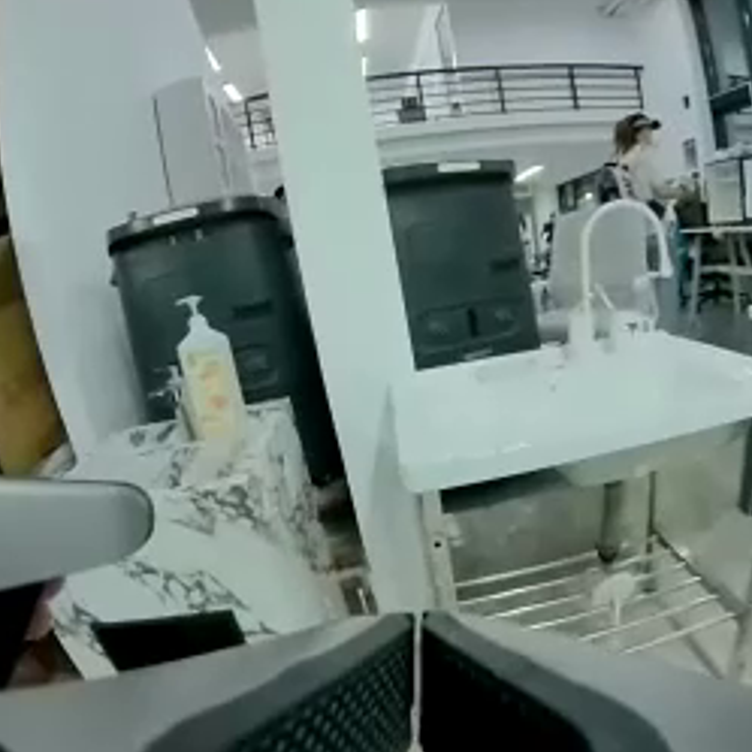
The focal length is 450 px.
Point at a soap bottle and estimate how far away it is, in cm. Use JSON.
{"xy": [203, 351], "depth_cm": 88.1}
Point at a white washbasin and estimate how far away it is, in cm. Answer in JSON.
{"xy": [641, 406], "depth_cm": 68.2}
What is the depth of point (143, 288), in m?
1.20
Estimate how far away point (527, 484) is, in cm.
72.6
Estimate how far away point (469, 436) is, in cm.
68.2
